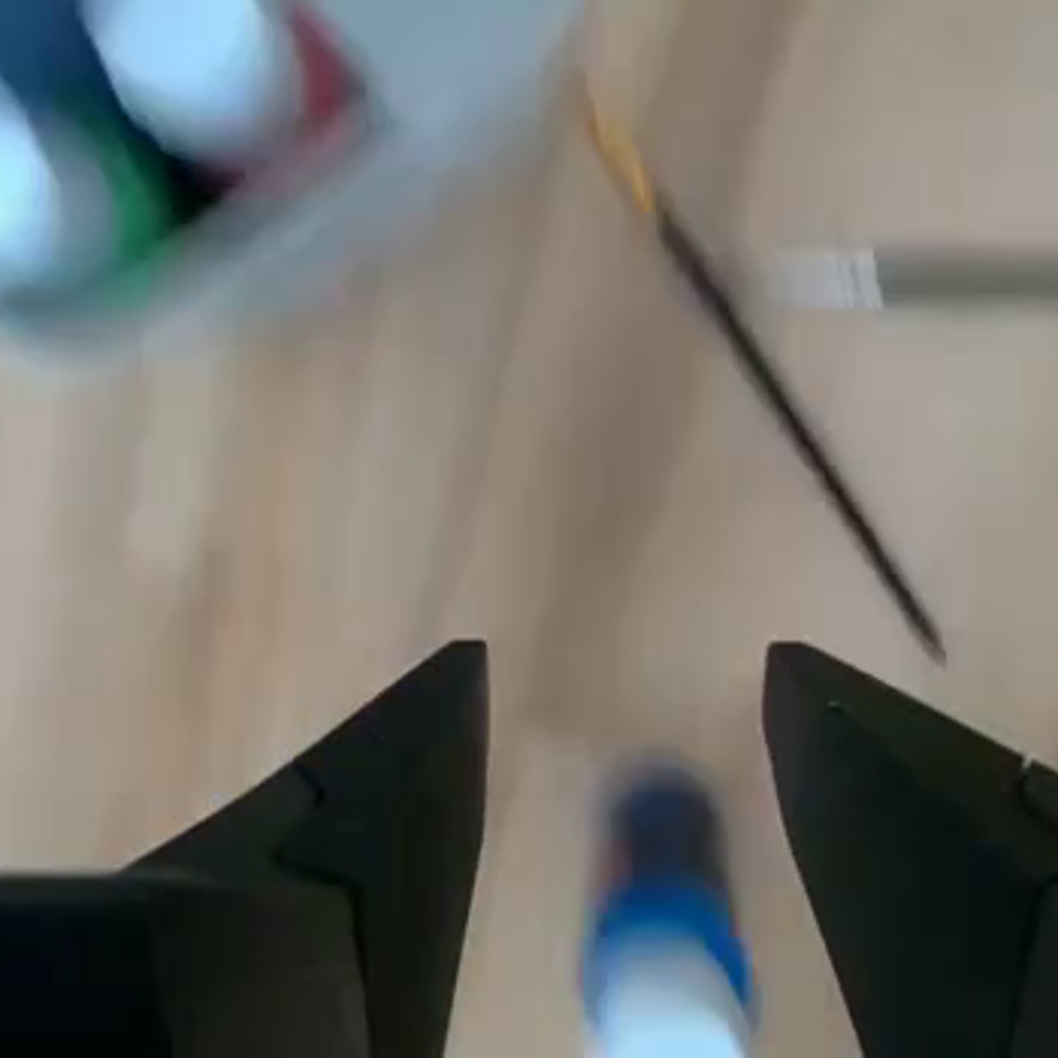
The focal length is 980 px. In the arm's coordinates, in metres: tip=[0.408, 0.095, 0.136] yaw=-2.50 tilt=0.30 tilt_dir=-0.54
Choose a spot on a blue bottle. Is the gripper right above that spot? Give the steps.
Blue bottle: pixel (663, 908)
Going straight down, the gripper lands at: (651, 559)
Error right in the picture ≈ 0.003 m
Error up in the picture ≈ -0.062 m
Picture right, in the arm's axes = (cos(yaw), sin(yaw)) = (cos(-2.50), sin(-2.50)) = (-0.801, -0.598)
Picture up, in the arm's axes = (-sin(yaw), cos(yaw)) = (0.598, -0.801)
Move = error right × picture right + error up × picture up = 0.003 × (-0.801, -0.598) + (-0.062) × (0.598, -0.801) = (-0.039, 0.048) m
Target = tip + move = (0.408, 0.095) + (-0.039, 0.048) = (0.369, 0.143) m
Length of the move = √((-0.039)² + 0.048²) = 0.062 m
Lined up (within 0.02 m)? 0.062 ≥ 0.02, so no
